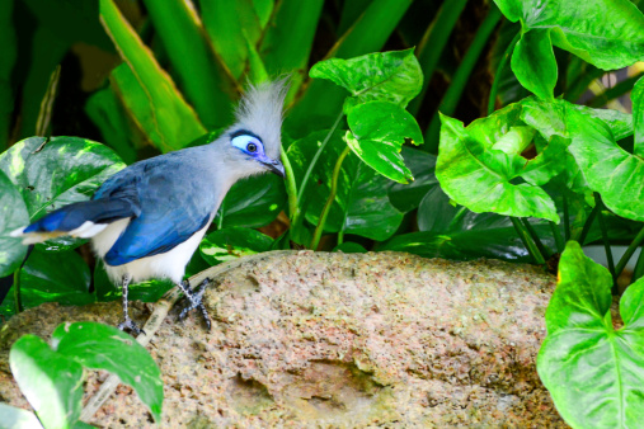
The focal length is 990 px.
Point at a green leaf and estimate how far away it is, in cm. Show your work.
Position in the image: (485, 177)
Endpoints: (441, 145), (558, 221)
Apparent size = √((558 − 441)² + (221 − 145)²) = 140 px
True size ≈ 11.5 cm
Distance from the camera = focal length × true size / apparent size = 990 × 11.5 / 140 = 81.3 cm
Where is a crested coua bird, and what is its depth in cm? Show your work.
Position in the image: (169, 199)
Endpoints: (98, 255), (281, 118)
Apparent size = √((281 − 98)² + (255 − 118)²) = 229 px
True size ≈ 19.0 cm
Distance from the camera = focal length × true size / apparent size = 990 × 19.0 / 229 = 82.1 cm
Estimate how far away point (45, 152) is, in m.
0.86
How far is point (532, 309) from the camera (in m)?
0.85
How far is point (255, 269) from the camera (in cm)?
85.4
